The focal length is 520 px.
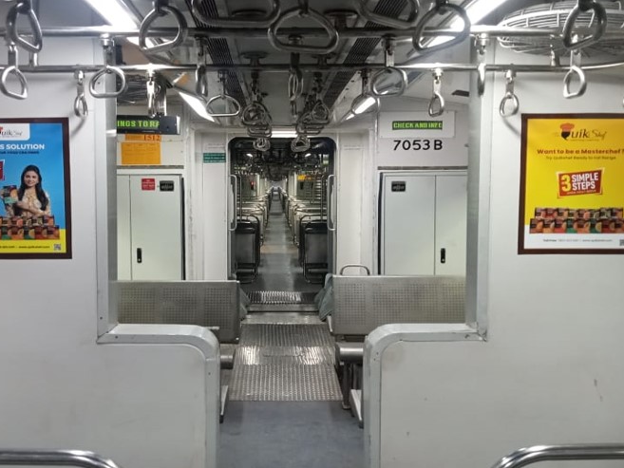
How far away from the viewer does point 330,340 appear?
7.04m

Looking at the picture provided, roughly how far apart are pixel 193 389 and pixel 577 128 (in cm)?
269

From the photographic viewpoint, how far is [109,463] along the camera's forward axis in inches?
64.9

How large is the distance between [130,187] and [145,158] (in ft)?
1.45

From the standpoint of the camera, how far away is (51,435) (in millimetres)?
2995

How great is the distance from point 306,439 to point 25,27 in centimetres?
371

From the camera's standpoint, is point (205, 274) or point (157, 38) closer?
point (157, 38)

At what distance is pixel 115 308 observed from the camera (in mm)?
3118

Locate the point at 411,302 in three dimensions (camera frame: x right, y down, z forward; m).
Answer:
(1.01, 0.69, 5.41)

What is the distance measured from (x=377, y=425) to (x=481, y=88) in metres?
2.04

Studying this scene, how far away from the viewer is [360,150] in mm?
7921

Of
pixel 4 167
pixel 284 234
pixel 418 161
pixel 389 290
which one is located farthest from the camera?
pixel 284 234

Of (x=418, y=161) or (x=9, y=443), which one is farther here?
(x=418, y=161)

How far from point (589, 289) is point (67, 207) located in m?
3.08

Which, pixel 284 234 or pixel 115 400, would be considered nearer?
pixel 115 400

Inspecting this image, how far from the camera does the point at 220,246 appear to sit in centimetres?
781

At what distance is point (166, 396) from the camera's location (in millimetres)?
2991

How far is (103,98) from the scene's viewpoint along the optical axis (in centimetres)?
270

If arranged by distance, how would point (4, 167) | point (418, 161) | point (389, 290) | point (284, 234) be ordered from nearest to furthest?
1. point (4, 167)
2. point (389, 290)
3. point (418, 161)
4. point (284, 234)

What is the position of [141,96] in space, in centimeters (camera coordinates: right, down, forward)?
(-163, -132, 485)

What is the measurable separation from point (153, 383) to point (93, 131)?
149cm

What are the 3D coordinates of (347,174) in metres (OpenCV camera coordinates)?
(0.52, -0.91, 7.89)

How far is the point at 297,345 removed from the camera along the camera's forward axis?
681 centimetres
